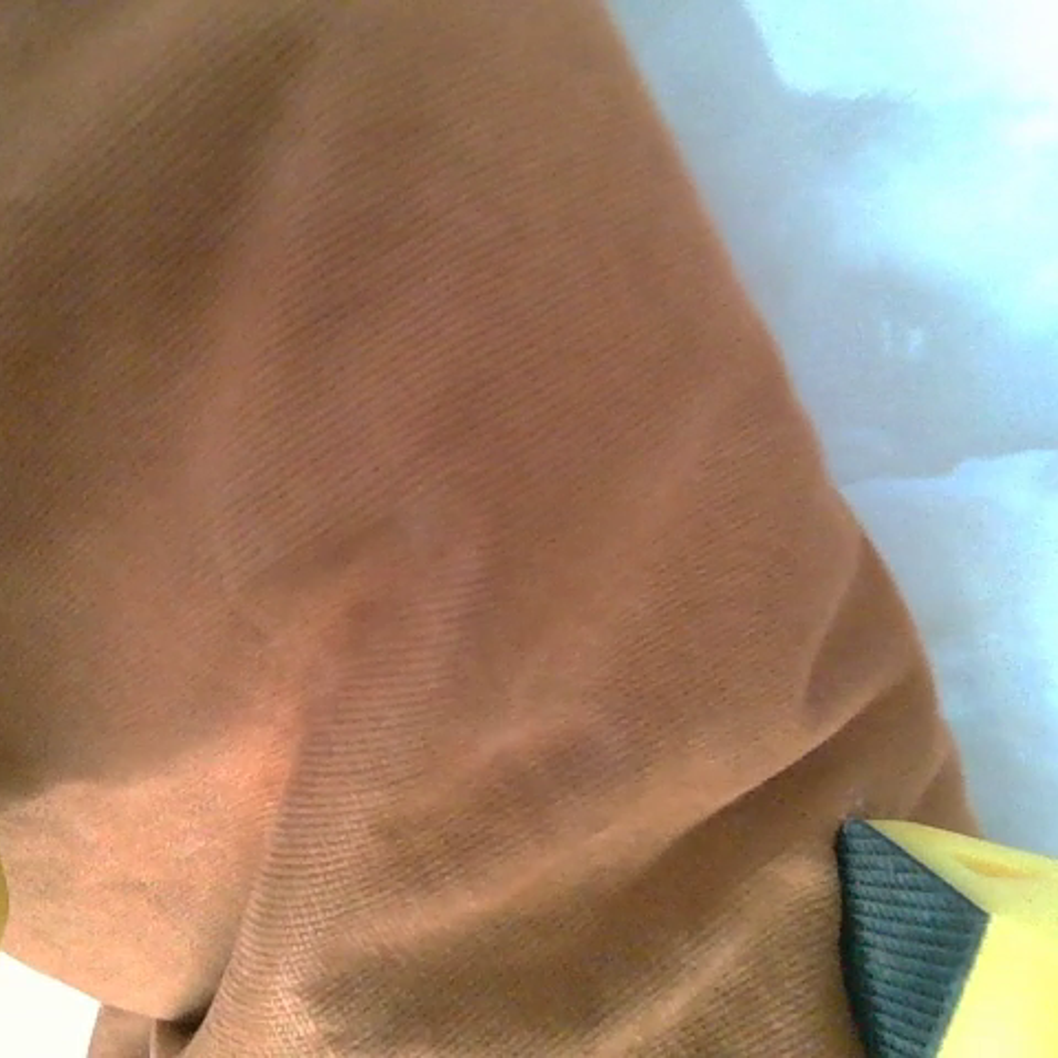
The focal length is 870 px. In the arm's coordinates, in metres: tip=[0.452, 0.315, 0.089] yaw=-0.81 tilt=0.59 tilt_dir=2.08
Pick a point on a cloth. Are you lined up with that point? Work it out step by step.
Cloth: pixel (274, 494)
Where the gripper would land: (420, 866)
Error right in the image ≈ -0.009 m
Error up in the image ≈ 0.042 m
Image right, in the arm's axes = (cos(yaw), sin(yaw)) = (cos(-0.81), sin(-0.81)) = (0.689, -0.724)
Image up, in the arm's axes = (-sin(yaw), cos(yaw)) = (0.724, 0.689)
Move = error right · image right + error up · image up = -0.009 · (0.689, -0.724) + 0.042 · (0.724, 0.689) = (0.024, 0.035) m
New position = tip + move = (0.452, 0.315) + (0.024, 0.035) = (0.476, 0.350) m
Length of the move = √(0.024² + 0.035²) = 0.042 m
Lined up (within 0.02 m)? 0.042 ≥ 0.02, so no
